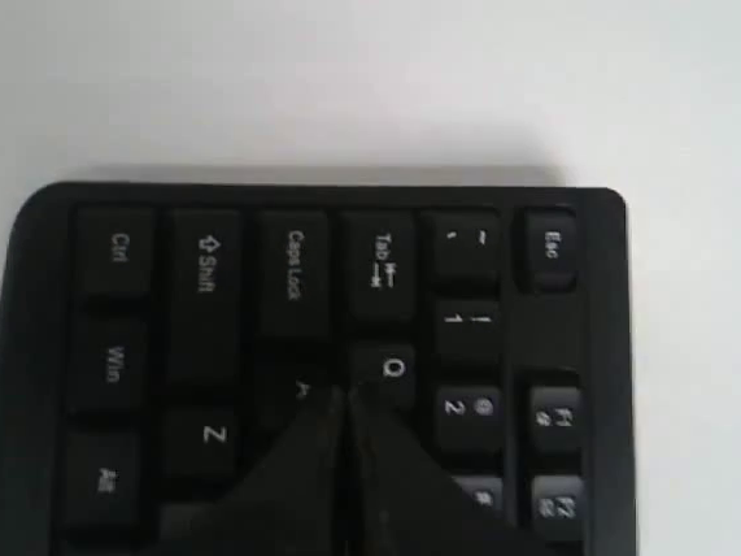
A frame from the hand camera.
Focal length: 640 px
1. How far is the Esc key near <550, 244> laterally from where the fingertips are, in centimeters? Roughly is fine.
Something like 5 cm right.
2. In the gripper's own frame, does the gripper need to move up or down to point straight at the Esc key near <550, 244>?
Move up.
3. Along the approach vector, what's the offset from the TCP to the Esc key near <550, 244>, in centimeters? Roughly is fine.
About 4 cm along the axis.
